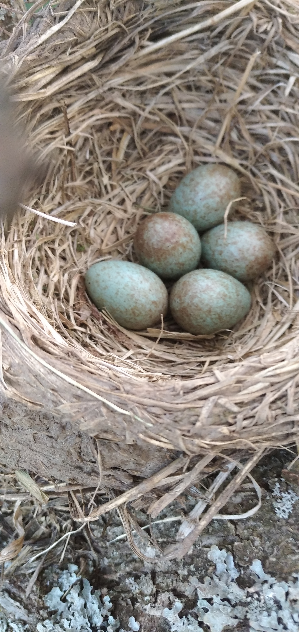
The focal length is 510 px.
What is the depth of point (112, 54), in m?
0.173
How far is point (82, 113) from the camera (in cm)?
17.7
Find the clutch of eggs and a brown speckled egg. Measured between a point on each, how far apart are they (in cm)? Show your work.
Clutch of eggs: at (182, 262), depth ~ 17.4 cm
Brown speckled egg: at (127, 292), depth ~ 16.4 cm
Difference in the image plane ~ 2.1 cm
Depth difference = 17.4 - 16.4 = 1.0 cm
Total distance = sqrt(difference in the image plane**2 + depth difference**2) = sqrt(2.1**2 + 1.0**2) = 2.3 cm
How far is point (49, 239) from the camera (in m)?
0.166
